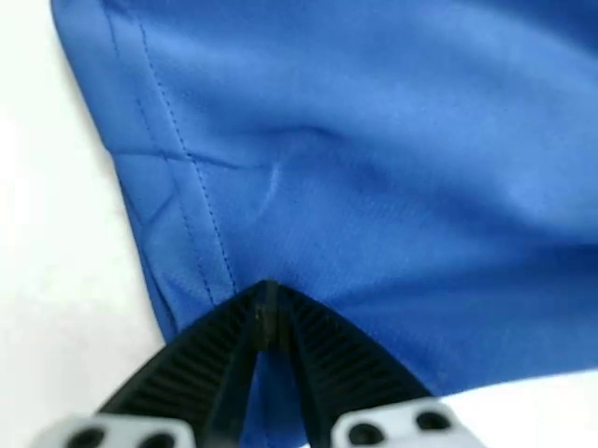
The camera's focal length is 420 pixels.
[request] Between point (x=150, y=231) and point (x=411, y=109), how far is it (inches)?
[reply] Looks like 3.3 inches.
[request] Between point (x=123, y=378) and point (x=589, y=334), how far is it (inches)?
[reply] Looks like 5.6 inches.
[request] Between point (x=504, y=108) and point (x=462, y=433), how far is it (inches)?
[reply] Looks like 3.6 inches.
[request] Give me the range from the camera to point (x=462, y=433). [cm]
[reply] I'd say 7.3 centimeters.
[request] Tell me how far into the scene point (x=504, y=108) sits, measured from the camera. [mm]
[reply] 122 millimeters from the camera.
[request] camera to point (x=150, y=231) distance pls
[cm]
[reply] The depth is 12.6 centimeters.
